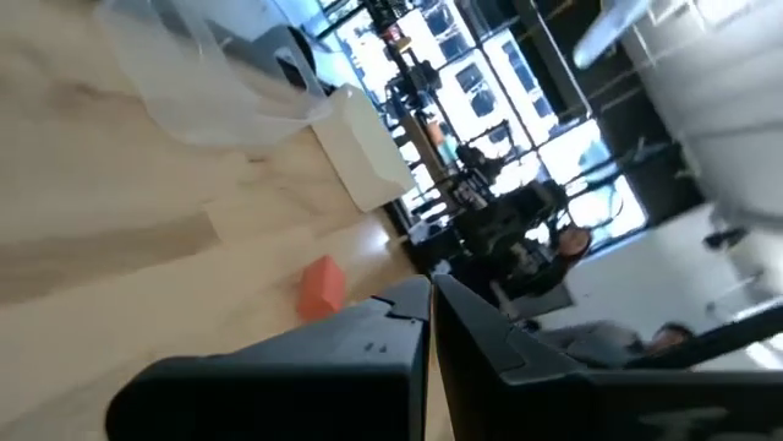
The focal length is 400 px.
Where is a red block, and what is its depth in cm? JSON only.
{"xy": [322, 294], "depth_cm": 35.3}
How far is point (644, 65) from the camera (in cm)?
377.3
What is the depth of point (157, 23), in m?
0.285
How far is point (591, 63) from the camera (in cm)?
394.9
